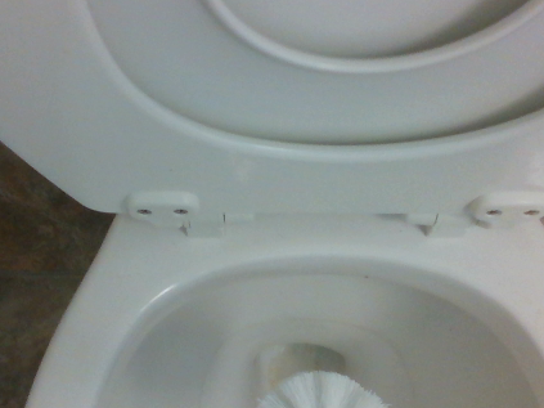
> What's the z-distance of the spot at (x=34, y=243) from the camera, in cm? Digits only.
78.4
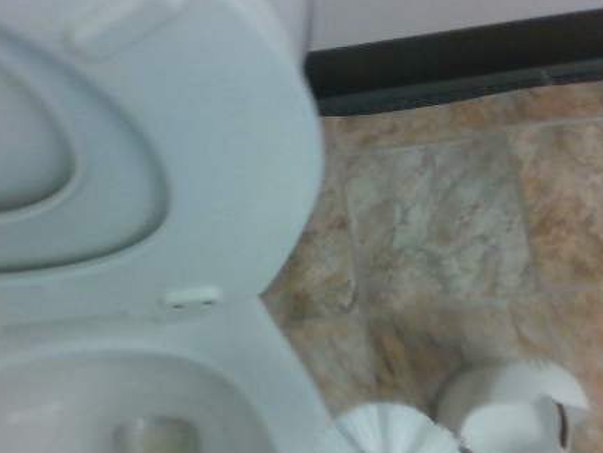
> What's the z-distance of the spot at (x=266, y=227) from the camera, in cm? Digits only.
43.9
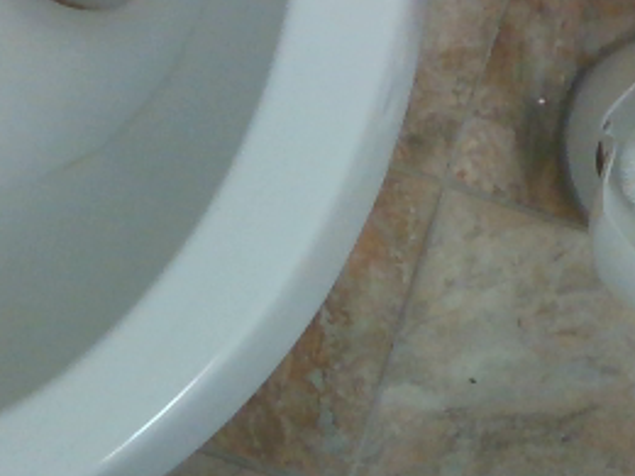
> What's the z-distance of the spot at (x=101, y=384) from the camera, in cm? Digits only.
49.8
